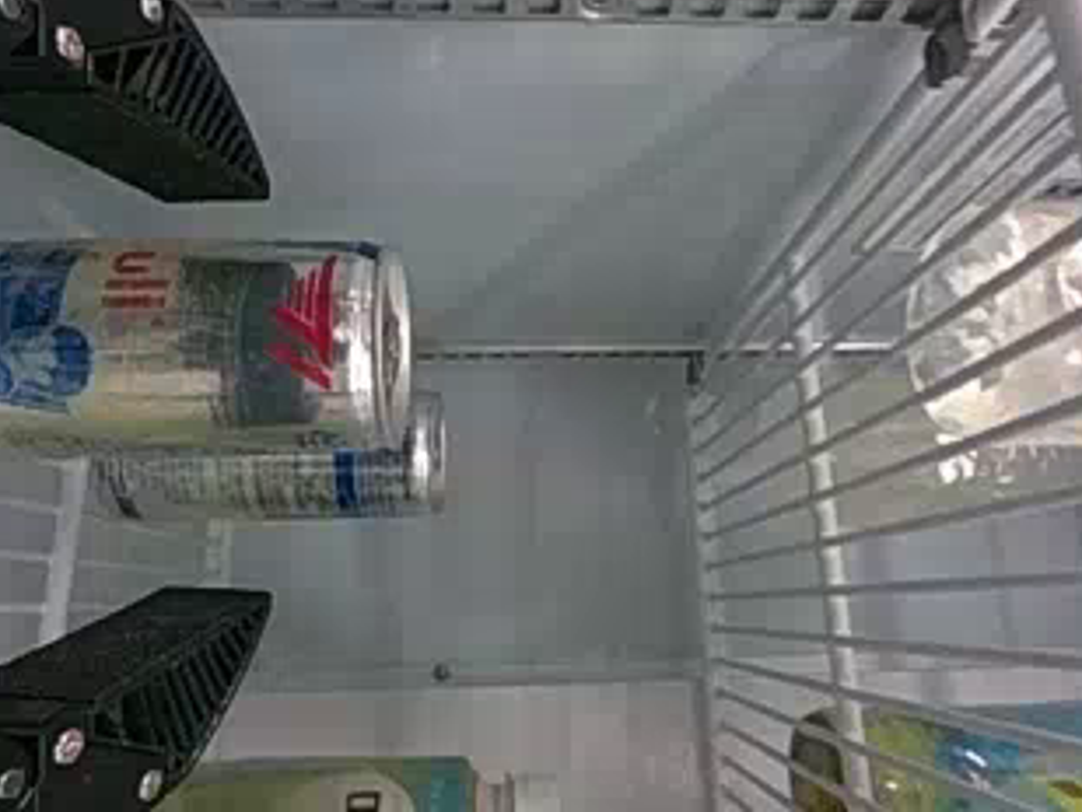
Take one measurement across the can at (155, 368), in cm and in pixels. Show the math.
Actual size ≈ 4.8 cm
Edge pixels: (155, 243), (155, 453)
Apparent size = 453 - 243 = 210 px
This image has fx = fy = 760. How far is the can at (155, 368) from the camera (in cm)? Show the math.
Depth = focal length × actual size / apparent size = 760 × 4.8 / 210 = 17.4 cm
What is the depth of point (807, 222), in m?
0.289
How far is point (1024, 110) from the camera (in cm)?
16.5
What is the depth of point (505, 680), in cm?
43.3
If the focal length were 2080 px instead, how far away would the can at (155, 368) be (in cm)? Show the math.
Depth = focal length × actual size / apparent size = 2080 × 4.8 / 210 = 47.5 cm
